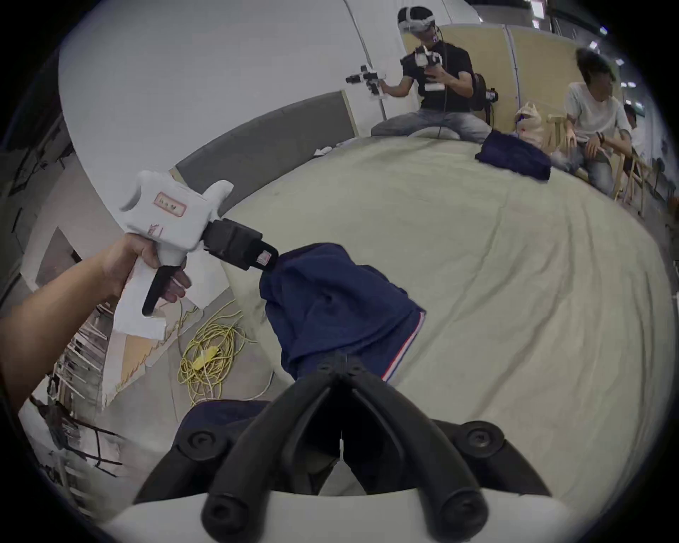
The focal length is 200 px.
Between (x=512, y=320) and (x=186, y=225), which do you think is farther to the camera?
(x=512, y=320)

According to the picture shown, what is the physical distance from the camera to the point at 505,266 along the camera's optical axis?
288 millimetres

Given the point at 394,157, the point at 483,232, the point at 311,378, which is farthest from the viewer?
the point at 394,157

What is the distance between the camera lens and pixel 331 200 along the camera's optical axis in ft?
2.080

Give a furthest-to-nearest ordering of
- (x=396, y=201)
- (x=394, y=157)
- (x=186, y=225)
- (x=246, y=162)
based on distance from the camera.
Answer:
(x=246, y=162) → (x=394, y=157) → (x=396, y=201) → (x=186, y=225)

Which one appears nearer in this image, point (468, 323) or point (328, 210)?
point (468, 323)

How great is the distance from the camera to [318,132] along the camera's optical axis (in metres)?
1.083

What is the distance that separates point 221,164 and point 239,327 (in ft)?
2.909

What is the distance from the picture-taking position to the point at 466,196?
0.452 metres

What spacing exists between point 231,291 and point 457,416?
135.1 cm

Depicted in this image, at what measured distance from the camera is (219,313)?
111.2 centimetres

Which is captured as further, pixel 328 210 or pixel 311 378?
pixel 328 210

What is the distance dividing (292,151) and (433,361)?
4.055 ft

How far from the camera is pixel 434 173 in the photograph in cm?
58.4

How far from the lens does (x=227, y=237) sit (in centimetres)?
22.7

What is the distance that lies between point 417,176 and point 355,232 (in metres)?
0.331

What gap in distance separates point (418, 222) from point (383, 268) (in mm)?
157

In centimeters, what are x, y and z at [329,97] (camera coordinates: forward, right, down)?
(99.7, -6.4, -114.7)

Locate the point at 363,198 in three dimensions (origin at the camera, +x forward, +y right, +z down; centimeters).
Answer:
(58.1, 7.3, -22.1)

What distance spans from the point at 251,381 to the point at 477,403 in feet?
2.960

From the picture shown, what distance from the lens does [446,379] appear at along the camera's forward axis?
217 mm

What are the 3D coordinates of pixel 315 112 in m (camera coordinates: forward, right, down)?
(1.002, -0.152, -0.996)

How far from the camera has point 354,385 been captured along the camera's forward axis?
0.077m
